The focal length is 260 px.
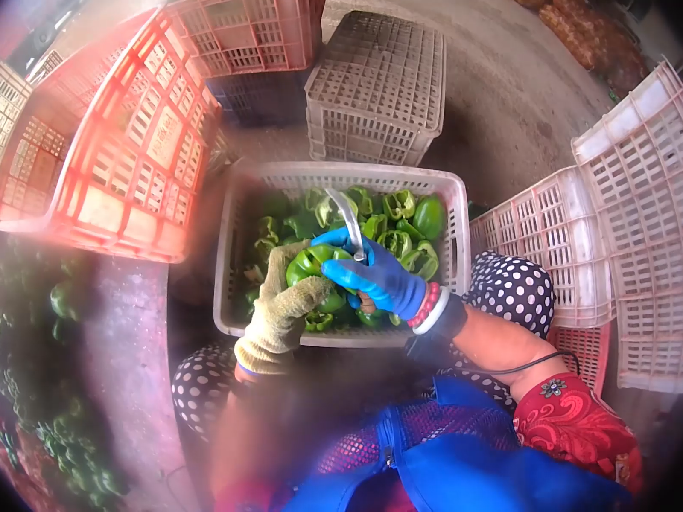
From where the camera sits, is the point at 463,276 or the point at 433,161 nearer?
the point at 463,276

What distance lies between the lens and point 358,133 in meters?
0.61

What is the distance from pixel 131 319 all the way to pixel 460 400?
573mm

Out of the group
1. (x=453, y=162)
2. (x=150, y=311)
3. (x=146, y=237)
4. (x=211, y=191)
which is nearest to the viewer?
(x=146, y=237)

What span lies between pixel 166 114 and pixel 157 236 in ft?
0.60

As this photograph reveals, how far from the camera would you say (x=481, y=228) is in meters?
0.66

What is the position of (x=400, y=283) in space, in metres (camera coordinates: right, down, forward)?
(0.068, 0.032, 0.297)

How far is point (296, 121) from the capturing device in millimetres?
813

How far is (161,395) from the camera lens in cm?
36.2

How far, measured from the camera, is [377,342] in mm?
477

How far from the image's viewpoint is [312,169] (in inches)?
20.00

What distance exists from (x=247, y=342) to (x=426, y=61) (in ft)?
2.58

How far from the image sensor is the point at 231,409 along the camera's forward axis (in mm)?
266

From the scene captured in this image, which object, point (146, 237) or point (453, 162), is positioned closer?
point (146, 237)

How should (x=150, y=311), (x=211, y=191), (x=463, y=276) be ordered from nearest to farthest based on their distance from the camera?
(x=150, y=311) < (x=463, y=276) < (x=211, y=191)

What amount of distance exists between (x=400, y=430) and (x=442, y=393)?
9.0 centimetres

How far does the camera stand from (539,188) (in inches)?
15.87

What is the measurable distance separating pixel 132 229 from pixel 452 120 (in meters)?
1.04

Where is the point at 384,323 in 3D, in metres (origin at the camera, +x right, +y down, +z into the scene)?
(0.095, 0.152, 0.570)

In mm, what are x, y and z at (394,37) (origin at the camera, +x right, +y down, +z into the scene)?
(170, -660, 579)

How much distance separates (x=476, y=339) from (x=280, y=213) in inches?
18.71

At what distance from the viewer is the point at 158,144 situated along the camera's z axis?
11.17 inches

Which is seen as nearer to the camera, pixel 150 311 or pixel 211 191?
pixel 150 311
